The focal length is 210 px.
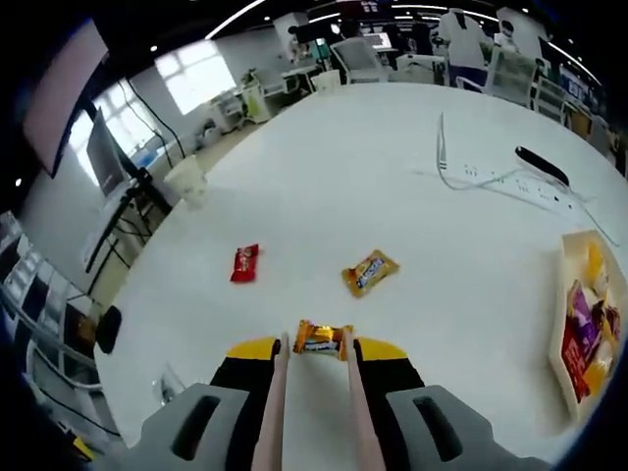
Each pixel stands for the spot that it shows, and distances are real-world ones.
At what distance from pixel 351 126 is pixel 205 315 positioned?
0.402m

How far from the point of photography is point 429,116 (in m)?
0.328

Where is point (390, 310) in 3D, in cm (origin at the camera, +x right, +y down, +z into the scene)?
(5.6, 5.2, 14.8)

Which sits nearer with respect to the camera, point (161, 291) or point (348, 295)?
point (348, 295)

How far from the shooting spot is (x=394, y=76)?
1191 millimetres

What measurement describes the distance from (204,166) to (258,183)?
3281 mm

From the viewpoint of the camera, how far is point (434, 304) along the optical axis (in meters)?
0.139

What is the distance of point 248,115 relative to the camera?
3.261m

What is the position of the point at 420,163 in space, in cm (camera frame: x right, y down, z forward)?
(13.9, -10.7, 24.2)

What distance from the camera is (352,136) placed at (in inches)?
13.04

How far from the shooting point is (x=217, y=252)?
246mm

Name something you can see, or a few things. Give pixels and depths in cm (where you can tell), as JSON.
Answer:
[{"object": "tray", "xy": [566, 324]}, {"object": "orange snack", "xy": [319, 340], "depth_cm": 14.0}]

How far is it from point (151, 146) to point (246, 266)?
4.670 metres

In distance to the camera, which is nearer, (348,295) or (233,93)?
(348,295)

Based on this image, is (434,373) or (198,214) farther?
(198,214)

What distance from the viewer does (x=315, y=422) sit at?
0.109m

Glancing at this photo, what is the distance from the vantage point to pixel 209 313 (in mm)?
193

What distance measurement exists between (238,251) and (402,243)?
16.9 cm
